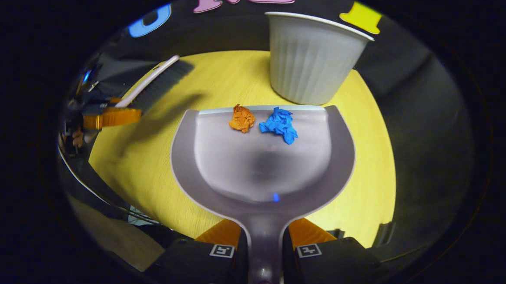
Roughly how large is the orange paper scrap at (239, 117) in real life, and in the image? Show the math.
Real size ≈ 3.2 cm
Opposite edges: (232, 114), (253, 124)
Size in the image = √((253 − 232)² + (124 − 114)²) = 23 px
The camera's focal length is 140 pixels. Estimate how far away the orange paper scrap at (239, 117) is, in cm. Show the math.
Distance = focal length × real size / size in the image = 140 × 3.2 / 23 = 19.5 cm
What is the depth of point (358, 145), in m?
0.260
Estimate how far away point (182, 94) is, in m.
0.343
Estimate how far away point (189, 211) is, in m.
0.210
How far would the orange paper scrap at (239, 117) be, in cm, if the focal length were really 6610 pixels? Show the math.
Distance = focal length × real size / size in the image = 6610 × 3.2 / 23 = 919.7 cm
